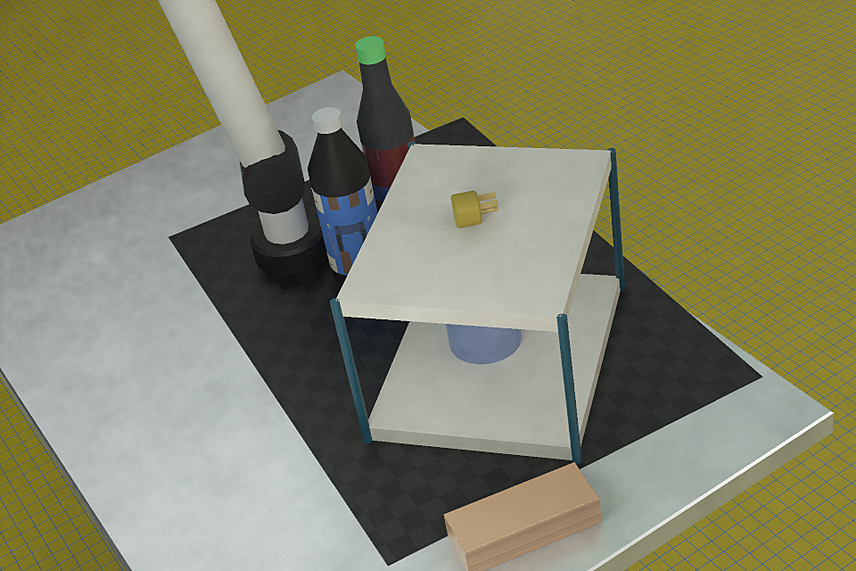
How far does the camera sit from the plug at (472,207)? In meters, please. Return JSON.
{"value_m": 1.24}

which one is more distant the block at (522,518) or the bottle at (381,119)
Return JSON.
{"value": "bottle"}

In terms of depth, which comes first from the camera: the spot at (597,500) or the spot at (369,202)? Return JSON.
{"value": "spot at (597,500)"}

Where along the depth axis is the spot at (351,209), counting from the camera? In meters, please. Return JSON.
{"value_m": 1.44}

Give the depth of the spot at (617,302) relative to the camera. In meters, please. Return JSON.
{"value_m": 1.42}

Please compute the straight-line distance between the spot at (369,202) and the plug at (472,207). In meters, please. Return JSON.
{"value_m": 0.23}

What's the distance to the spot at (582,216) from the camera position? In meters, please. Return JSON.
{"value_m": 1.25}

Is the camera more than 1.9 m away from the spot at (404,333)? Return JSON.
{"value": false}

